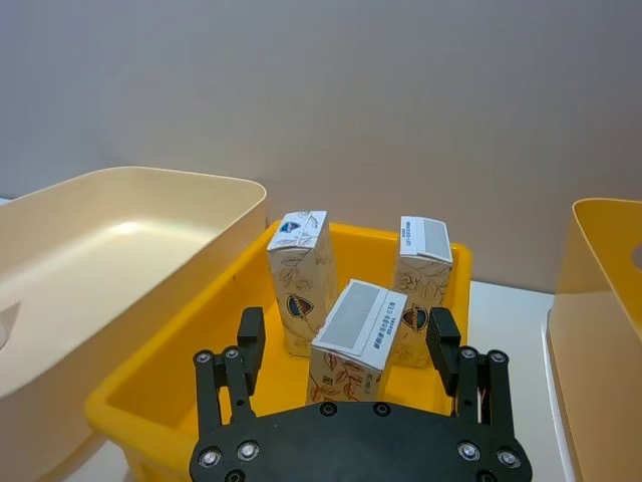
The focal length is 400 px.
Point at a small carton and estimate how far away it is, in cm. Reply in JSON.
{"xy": [353, 343], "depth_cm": 18.3}
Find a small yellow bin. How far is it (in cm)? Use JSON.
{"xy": [143, 407], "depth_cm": 22.3}
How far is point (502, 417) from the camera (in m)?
0.126
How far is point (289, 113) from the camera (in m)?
0.405
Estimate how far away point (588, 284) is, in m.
0.239
